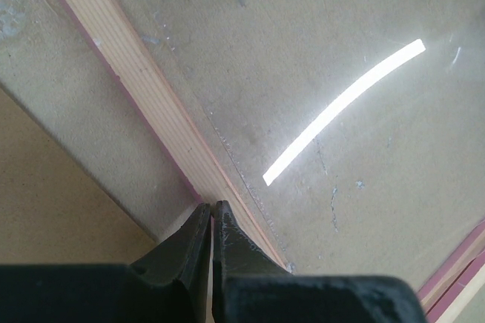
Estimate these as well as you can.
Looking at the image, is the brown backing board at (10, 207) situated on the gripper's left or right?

Left

